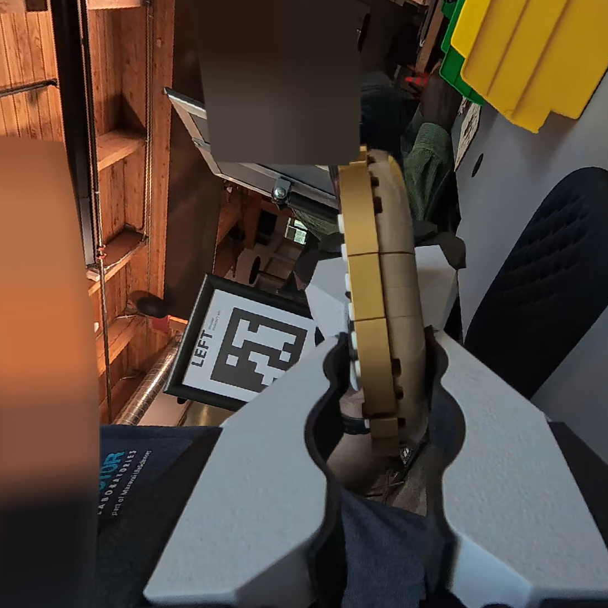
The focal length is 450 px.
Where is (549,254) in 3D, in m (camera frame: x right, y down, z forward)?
(0.158, -0.032, 0.267)

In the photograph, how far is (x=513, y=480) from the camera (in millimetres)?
71

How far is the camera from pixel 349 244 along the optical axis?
0.115 metres

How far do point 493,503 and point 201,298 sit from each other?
2.949 ft

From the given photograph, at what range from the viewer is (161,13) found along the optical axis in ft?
16.345

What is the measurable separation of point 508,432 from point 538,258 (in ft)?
0.794

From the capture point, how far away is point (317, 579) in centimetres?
6.8

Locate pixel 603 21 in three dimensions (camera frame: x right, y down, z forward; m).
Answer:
(0.211, -0.194, 0.308)

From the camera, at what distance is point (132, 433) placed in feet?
1.369

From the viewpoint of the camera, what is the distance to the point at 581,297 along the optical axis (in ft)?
0.729

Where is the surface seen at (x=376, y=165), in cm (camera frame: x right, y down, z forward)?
(2.1, -3.5, 12.2)

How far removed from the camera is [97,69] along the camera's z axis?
16.174ft

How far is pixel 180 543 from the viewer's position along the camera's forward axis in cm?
7.0

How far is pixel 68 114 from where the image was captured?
4.100 m
